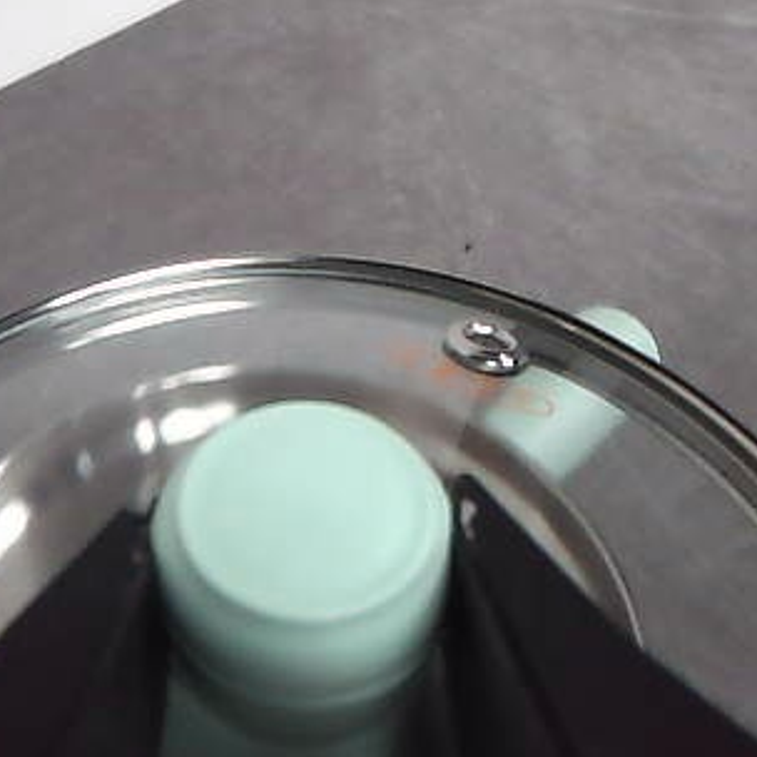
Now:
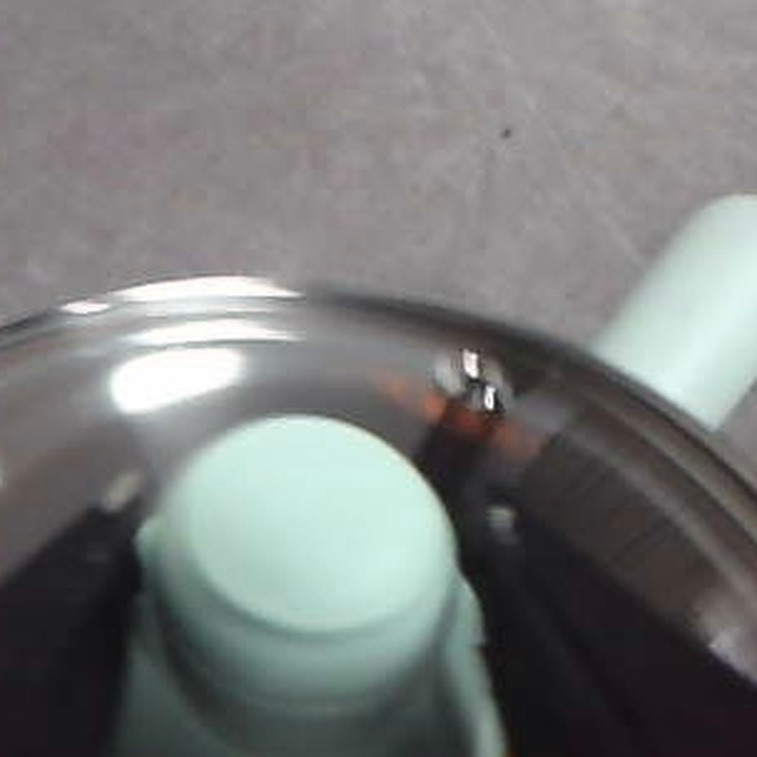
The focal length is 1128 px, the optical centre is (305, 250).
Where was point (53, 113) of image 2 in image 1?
[98, 215]
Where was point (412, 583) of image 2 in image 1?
moved
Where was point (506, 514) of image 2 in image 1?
on the gripper
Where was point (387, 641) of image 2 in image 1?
moved
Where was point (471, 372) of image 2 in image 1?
moved
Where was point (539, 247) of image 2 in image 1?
hidden
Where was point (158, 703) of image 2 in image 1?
moved
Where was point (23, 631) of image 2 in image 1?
on the gripper
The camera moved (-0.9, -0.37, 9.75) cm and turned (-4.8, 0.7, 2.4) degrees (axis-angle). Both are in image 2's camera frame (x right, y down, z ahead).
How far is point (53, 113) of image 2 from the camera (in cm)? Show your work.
Match in image 1: (98, 215)
Lens distortion: small
Without the rotation = (98, 215) rotated by (4.8, -0.7, -2.4) degrees = (79, 129)
Shift in x = 79 - 53 = 26 px
Pixels from centre = 79 - 305 = -226 px
Depth = (focal length · move right - pixels from centre · move ahead) / shift = (1128 · (-0.9) - (-226) · 9.75) / 26 = (-1015.2 - (-2203.5)) / 26 = 1188.3 / 26 = 45.7 cm
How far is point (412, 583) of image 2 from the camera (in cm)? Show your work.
Match in image 1: it moved, so can't triangulate
Depth ≈ 10.9 cm
